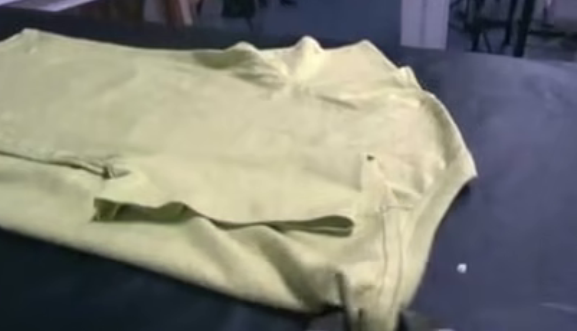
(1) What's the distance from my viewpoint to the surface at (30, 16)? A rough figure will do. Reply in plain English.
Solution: Approximately 78 centimeters.
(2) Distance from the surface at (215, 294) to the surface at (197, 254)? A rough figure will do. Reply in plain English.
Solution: Around 3 centimeters.
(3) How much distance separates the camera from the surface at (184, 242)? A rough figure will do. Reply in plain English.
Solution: I'd estimate 29 centimeters.
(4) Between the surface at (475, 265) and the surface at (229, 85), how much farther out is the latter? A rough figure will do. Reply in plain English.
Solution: Something like 24 centimeters.
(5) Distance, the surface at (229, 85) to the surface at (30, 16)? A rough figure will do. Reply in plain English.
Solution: My estimate is 44 centimeters.
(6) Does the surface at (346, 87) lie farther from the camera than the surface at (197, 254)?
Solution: yes
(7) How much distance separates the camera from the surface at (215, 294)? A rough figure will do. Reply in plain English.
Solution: About 26 centimeters.
